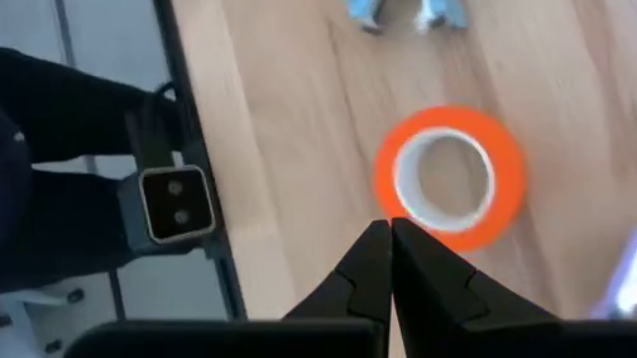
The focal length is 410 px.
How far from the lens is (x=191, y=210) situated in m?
0.26

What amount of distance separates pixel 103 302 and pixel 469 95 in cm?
180.0

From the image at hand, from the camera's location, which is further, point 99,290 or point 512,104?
point 99,290

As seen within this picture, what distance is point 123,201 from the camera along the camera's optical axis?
245 mm

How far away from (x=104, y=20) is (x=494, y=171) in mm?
1944

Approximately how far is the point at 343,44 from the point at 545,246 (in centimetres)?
13.7

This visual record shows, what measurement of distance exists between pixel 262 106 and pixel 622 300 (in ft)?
0.65

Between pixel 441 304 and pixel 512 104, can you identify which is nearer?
pixel 441 304

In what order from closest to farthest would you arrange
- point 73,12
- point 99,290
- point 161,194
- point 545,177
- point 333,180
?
point 545,177
point 333,180
point 161,194
point 99,290
point 73,12

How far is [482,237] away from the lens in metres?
0.16

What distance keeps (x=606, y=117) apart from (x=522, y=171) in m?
0.04

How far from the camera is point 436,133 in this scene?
16.6 cm

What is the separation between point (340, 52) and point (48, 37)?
225.3 cm

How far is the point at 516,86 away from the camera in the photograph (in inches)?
6.59

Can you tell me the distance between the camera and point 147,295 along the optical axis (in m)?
1.50

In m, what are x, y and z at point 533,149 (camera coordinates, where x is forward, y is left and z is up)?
(0.165, -0.091, 0.012)

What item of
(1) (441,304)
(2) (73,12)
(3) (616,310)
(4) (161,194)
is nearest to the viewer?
(1) (441,304)

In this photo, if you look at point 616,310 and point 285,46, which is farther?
point 285,46

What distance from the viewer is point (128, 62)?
64.61 inches

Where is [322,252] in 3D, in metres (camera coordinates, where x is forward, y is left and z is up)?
(0.232, -0.003, -0.041)

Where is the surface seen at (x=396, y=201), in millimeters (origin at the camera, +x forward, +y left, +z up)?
(178, -34, -10)

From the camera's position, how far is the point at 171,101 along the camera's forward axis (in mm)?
287

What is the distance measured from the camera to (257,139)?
0.25 m
